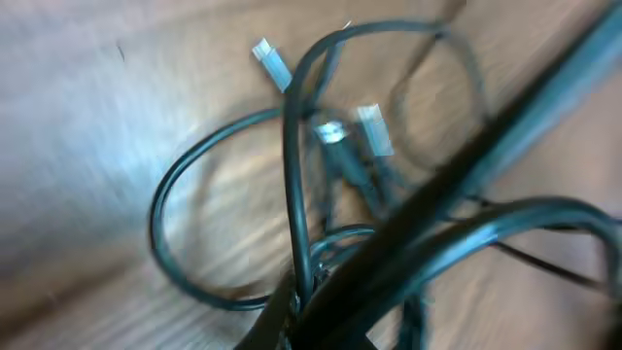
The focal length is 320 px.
Find the distance between the spot at pixel [361, 187] and the camera. Measure in mm.

I'd say 192 millimetres.

From where the camera stands, is the spot at pixel [542, 330] or the spot at pixel [472, 336] closer?

That's the spot at pixel [472, 336].

Let me check the distance from the spot at pixel [542, 330] to the spot at pixel [199, 116]. Measure in mm.

approx 354 millimetres

What's the 3D distance the spot at pixel [91, 223] to the spot at pixel [361, 187]? Measure in mm.

~135 millimetres

Give an estimate of the distance between the spot at pixel [495, 191] and the spot at pixel [66, 102]. Measure in mm.

Estimated: 309 millimetres.

Quick one: the spot at pixel [495, 191] or the spot at pixel [199, 116], which is farther out from the camera?

The more distant is the spot at pixel [495, 191].

